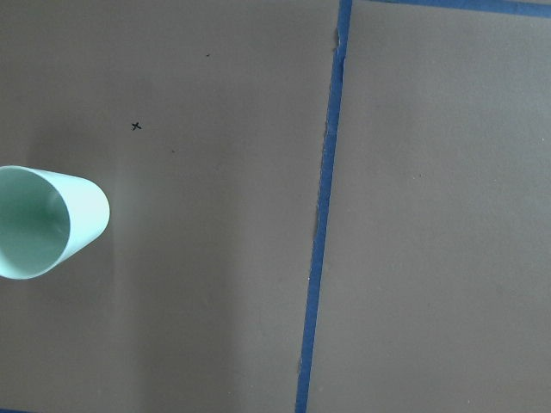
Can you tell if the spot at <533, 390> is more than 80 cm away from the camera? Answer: No.
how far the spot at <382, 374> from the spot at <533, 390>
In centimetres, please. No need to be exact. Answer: Estimated: 13 cm.
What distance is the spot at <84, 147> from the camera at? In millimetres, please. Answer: It's roughly 339 mm from the lens.
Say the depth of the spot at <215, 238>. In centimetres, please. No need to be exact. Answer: 34 cm, roughly.
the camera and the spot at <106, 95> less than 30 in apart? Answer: Yes.
